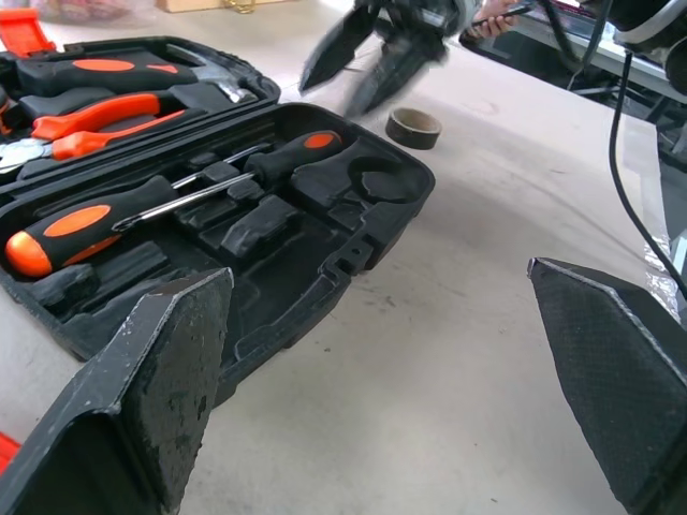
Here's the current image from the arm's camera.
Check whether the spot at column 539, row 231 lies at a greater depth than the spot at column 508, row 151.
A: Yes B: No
B: No
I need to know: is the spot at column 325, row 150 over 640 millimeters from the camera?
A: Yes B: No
B: No
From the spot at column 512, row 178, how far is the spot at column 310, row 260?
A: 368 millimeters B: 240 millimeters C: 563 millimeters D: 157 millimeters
B: 240 millimeters
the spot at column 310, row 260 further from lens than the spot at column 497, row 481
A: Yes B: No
A: Yes
